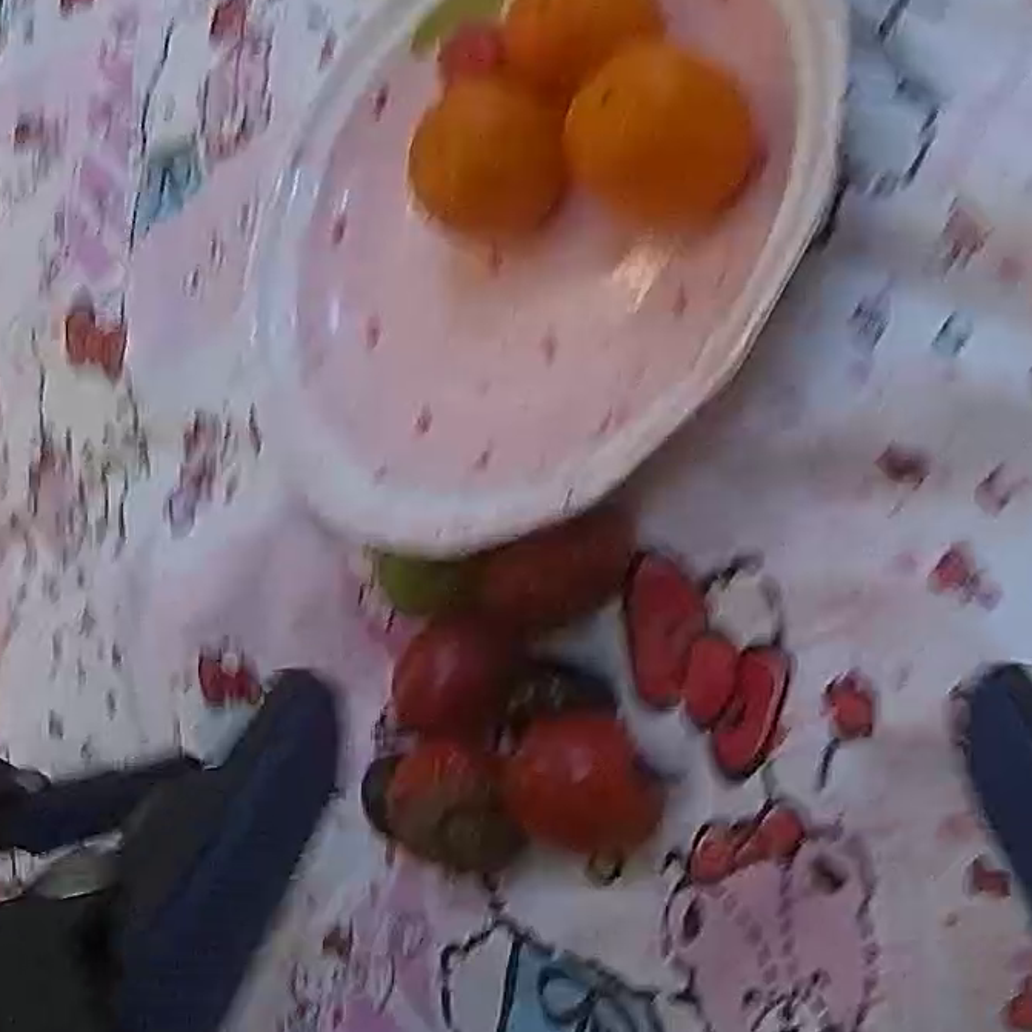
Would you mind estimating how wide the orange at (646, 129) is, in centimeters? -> approx. 4.5 centimeters
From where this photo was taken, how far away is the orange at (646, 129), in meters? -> approx. 0.199 meters
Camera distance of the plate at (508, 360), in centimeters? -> approx. 25.0 centimeters
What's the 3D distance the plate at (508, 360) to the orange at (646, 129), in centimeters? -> approx. 7.8 centimeters
